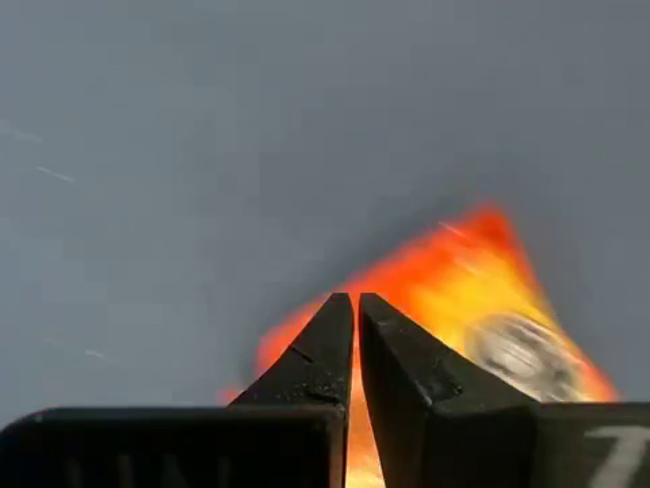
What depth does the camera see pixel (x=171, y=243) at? The camera is 15.9 centimeters from pixel (x=171, y=243).
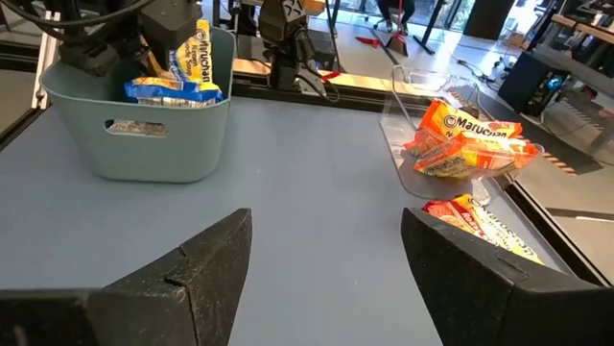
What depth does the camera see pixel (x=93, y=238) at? The camera is 31.2 centimeters from pixel (x=93, y=238).
